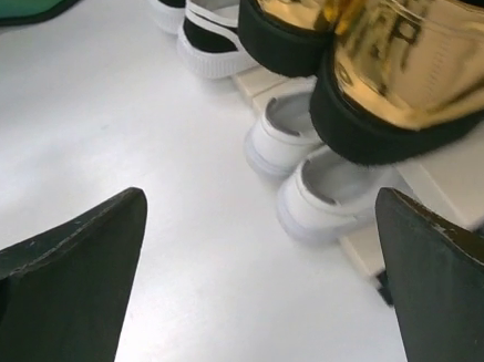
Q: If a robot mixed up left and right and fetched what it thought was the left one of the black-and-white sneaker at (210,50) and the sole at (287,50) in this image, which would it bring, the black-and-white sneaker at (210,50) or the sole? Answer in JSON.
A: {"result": "the sole"}
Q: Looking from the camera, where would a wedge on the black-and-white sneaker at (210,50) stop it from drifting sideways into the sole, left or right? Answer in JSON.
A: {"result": "right"}
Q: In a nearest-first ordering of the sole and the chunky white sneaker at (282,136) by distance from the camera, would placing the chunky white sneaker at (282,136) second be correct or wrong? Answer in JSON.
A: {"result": "correct"}
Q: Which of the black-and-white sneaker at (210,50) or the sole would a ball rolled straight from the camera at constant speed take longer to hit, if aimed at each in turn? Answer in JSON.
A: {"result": "the black-and-white sneaker"}
